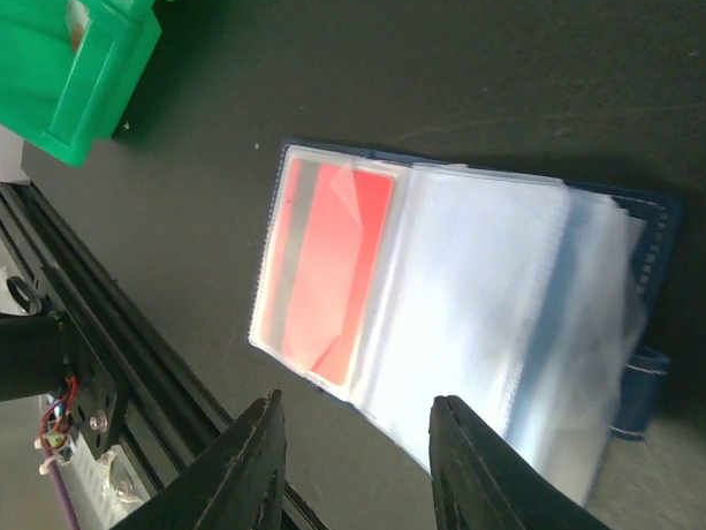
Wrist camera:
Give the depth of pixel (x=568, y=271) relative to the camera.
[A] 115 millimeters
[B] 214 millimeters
[A]
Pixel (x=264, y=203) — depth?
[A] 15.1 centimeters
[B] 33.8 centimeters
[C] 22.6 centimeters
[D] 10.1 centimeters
[C]
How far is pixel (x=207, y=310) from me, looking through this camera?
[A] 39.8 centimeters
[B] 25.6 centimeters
[B]
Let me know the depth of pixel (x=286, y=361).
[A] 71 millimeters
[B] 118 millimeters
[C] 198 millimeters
[C]
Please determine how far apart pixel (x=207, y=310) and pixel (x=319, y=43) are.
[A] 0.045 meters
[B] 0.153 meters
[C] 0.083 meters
[B]
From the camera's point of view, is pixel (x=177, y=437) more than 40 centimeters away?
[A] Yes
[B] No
[B]
